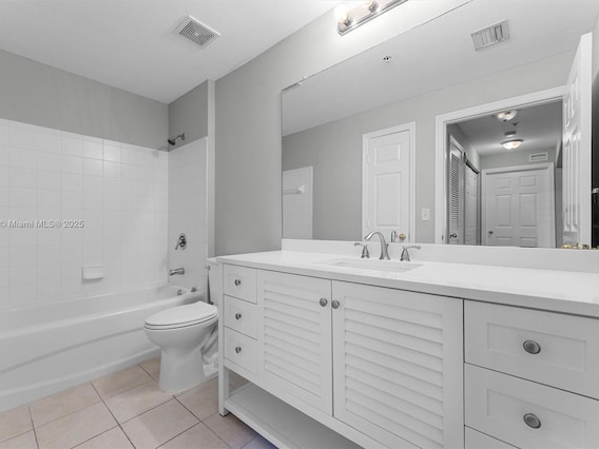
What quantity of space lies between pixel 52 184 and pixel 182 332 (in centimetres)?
174

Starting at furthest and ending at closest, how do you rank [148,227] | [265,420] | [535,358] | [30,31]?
[148,227]
[30,31]
[265,420]
[535,358]

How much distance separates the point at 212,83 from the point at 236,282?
1952 mm

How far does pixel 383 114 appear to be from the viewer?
5.01 feet

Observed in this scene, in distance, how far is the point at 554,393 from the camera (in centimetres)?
70

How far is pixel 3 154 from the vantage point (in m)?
2.04

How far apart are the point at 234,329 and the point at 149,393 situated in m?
0.84

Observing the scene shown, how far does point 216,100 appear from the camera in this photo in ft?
8.24

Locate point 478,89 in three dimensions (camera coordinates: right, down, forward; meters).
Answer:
(0.76, -0.58, 1.27)

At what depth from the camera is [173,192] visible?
116 inches

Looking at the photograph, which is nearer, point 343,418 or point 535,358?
point 535,358

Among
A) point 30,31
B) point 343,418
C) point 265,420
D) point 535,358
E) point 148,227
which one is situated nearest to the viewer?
point 535,358

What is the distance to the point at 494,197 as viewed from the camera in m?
1.24

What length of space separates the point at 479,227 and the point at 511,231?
0.11 meters

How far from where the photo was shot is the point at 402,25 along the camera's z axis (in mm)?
1476

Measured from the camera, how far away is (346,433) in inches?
41.3

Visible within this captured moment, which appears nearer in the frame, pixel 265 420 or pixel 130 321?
pixel 265 420

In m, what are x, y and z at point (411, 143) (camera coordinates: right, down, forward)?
(0.54, -0.39, 1.42)

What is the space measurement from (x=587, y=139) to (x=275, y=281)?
1257 mm

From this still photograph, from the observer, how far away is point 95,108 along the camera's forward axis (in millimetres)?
2494

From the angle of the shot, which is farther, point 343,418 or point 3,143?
point 3,143

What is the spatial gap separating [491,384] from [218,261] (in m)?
1.23

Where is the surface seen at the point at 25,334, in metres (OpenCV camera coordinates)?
(-1.63, 0.65, 1.62)
